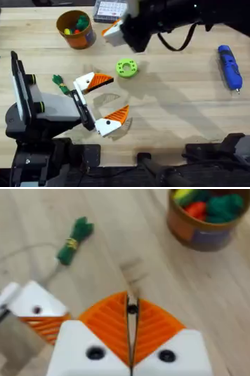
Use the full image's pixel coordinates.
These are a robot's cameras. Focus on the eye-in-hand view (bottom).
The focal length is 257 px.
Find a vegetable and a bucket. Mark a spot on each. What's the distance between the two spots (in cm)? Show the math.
Vegetable: pixel (73, 241), depth: about 47.7 cm
Bucket: pixel (209, 202), depth: about 44.3 cm
Offset across the image: about 24.8 cm
Depth offset = 47.7 - 44.3 = 3.4 cm
Total distance = sqrt(offset across the image^2 + depth offset^2) = sqrt(24.8^2 + 3.4^2) = 25.0 cm
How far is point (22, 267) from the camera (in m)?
0.48
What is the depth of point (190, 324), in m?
0.45
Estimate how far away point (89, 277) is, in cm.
47.6
